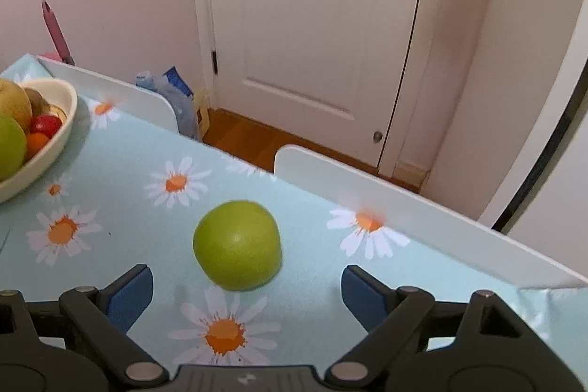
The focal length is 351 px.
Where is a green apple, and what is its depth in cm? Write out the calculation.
Location: (237, 245)
Endpoints: (217, 206), (262, 286)
Apparent size = sqrt((262 - 217)^2 + (286 - 206)^2) = 92 px
True size: about 5.4 cm
Depth = focal length * true size / apparent size = 351 * 5.4 / 92 = 20.6 cm
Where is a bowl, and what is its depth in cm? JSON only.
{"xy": [1, 191], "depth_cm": 24.4}
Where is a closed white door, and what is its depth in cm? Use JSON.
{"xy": [311, 16], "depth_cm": 103.7}
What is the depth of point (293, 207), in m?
0.26
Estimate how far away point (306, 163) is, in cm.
25.0
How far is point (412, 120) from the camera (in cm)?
108.2
